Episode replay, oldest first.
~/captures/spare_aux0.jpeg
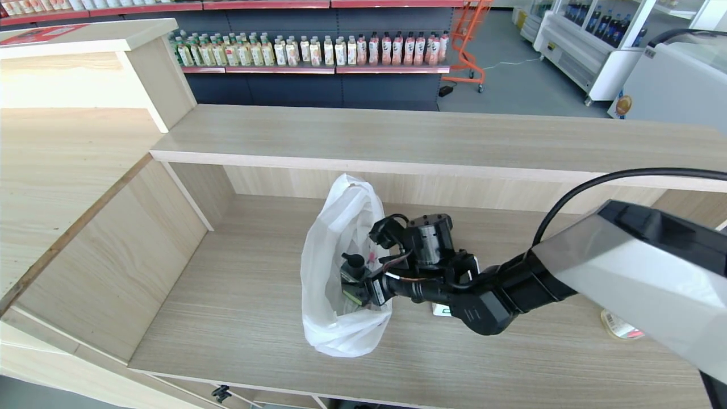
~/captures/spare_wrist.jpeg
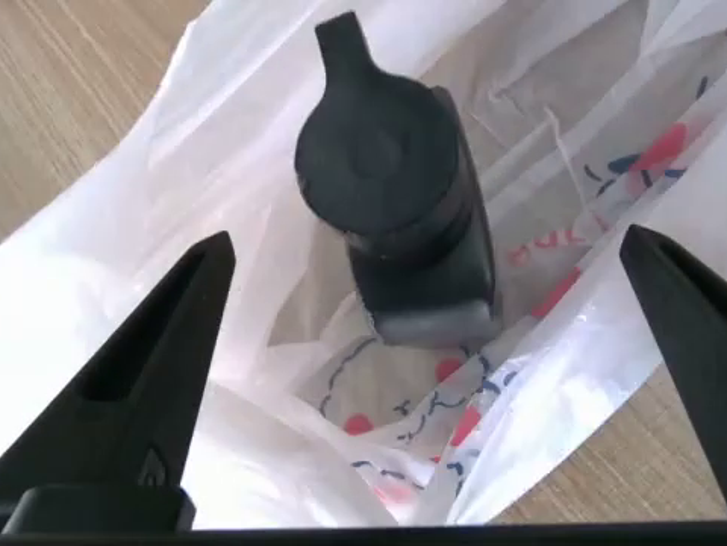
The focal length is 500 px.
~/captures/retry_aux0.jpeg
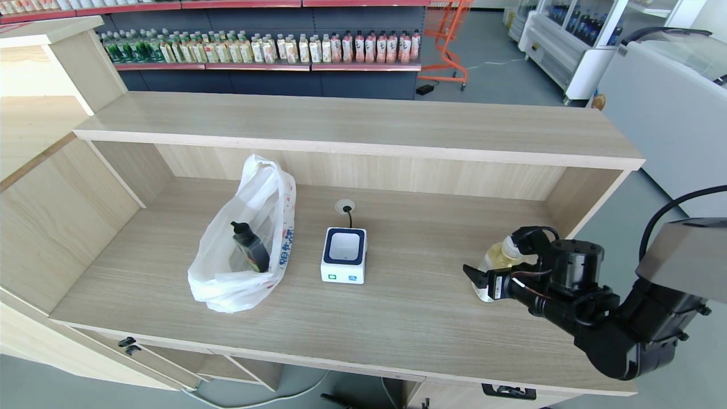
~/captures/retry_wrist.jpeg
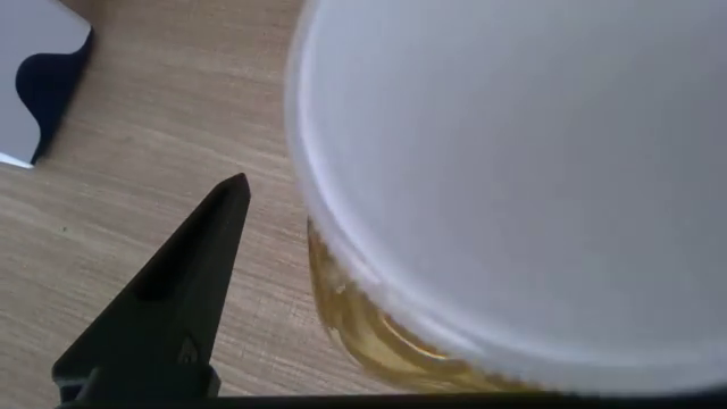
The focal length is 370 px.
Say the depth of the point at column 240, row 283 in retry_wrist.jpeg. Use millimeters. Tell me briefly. 206 mm, roughly.
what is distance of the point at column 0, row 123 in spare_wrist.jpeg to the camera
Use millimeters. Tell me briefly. 308 mm, roughly.
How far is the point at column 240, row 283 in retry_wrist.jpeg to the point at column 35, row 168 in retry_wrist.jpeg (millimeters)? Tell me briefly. Straight line: 175 mm.
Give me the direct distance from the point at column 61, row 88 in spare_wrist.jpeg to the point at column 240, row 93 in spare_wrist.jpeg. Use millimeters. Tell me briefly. Best guess: 164 mm.
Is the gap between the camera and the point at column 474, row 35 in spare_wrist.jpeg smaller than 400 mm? Yes.
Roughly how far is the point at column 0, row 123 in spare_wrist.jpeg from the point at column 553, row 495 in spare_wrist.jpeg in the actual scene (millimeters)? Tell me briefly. About 363 mm, straight-line.
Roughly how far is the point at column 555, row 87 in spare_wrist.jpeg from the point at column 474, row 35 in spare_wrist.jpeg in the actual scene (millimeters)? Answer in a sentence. The distance is about 42 mm.
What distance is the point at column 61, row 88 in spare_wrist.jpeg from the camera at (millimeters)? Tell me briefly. Looks like 297 mm.
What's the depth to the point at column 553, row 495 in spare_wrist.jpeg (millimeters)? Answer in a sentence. Its depth is about 186 mm.
